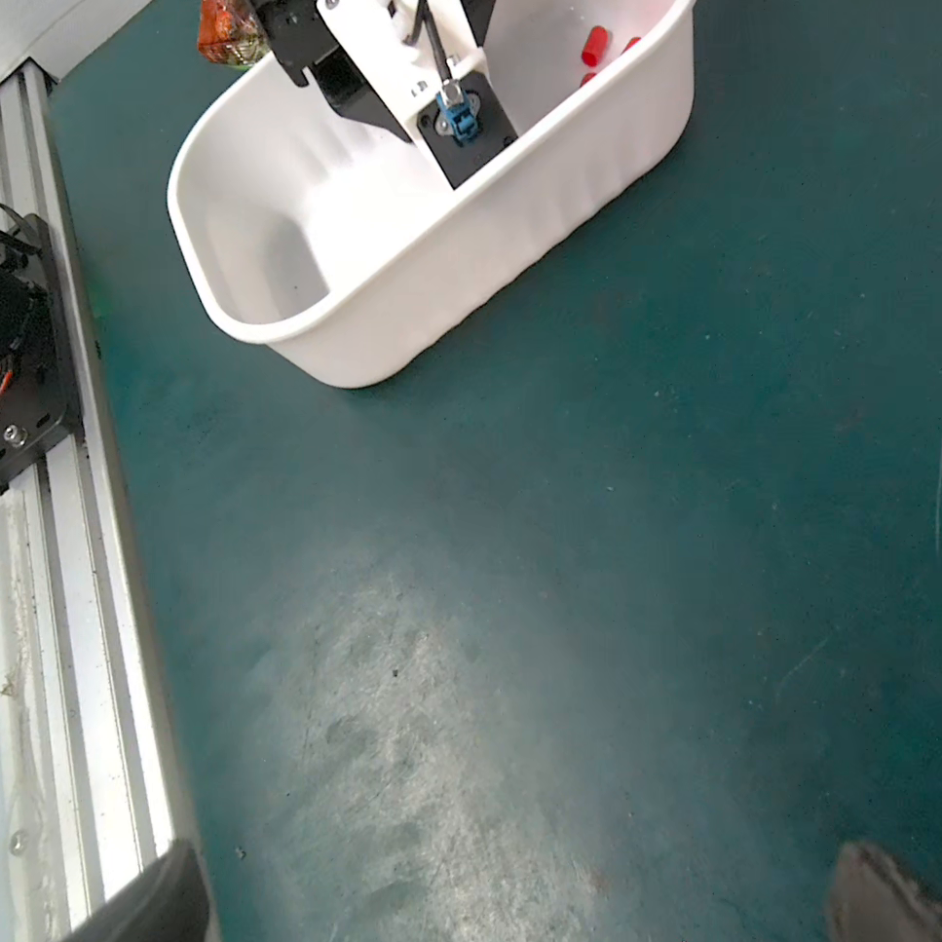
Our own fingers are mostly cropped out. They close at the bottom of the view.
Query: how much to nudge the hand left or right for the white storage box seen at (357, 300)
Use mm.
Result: Left: 61 millimeters.
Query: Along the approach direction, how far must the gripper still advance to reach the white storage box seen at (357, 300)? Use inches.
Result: ~8.3 inches.
